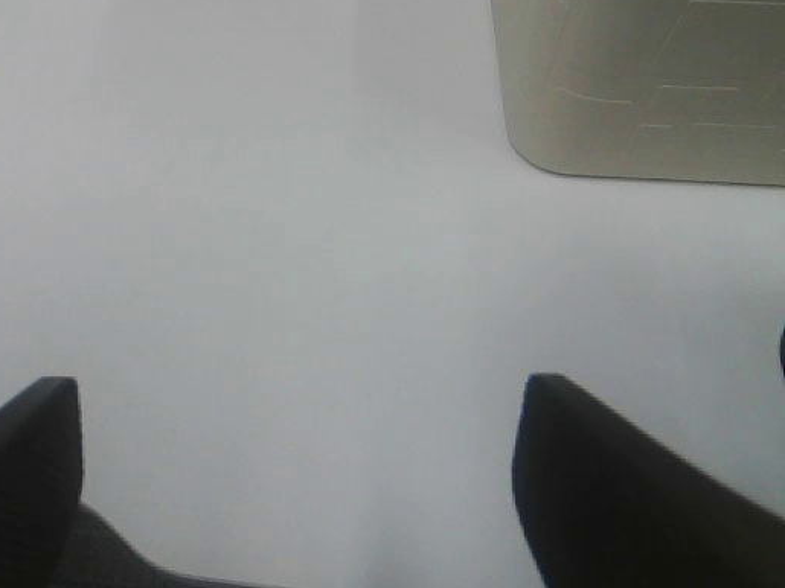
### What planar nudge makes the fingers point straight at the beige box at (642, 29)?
Right by 15.5cm, then up by 3.6cm.

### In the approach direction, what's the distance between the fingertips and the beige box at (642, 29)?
23.9cm.

